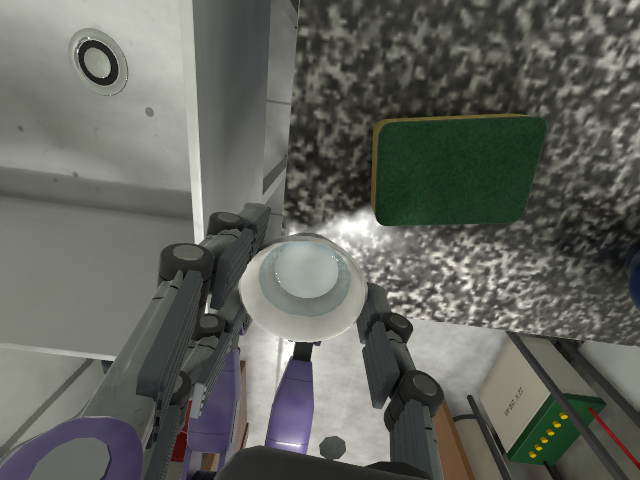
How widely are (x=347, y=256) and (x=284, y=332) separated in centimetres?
6.2

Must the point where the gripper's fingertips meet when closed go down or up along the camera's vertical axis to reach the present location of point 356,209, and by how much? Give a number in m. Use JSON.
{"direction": "up", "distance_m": 0.055}

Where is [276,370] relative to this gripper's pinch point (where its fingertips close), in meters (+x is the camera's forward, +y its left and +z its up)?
(1.392, 0.222, -0.654)

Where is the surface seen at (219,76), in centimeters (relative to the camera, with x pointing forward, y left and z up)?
(23.6, 8.1, 13.2)

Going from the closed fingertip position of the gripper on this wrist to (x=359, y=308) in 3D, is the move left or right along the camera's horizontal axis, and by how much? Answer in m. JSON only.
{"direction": "right", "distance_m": 0.028}

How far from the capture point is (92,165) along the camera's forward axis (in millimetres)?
533

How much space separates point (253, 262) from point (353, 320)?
62mm

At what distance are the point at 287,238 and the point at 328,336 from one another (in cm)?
6.4

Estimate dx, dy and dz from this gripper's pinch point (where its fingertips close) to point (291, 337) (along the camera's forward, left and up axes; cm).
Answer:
(1.7, 0.9, -2.4)

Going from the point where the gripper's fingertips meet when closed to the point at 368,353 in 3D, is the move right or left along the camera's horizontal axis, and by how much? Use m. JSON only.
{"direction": "right", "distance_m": 0.029}

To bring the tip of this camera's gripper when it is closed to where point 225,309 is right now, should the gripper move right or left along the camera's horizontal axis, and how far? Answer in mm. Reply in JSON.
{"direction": "left", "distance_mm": 42}

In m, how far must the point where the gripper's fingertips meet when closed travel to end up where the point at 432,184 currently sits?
0.105

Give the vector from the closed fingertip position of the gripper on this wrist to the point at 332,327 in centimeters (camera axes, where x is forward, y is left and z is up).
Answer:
(1.6, -1.4, -1.9)

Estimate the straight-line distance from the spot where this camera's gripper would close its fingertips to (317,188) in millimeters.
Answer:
97

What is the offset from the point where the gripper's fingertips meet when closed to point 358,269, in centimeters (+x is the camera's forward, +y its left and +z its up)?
(-0.6, -2.6, 1.7)

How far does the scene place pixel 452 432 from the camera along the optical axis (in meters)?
1.306

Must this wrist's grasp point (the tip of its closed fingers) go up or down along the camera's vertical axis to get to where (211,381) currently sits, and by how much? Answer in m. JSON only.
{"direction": "down", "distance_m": 0.027}

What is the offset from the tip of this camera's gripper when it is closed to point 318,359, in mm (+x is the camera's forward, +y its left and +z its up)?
(1346, 1, -578)

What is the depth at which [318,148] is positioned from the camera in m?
0.206

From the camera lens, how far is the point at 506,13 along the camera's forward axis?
0.169 metres
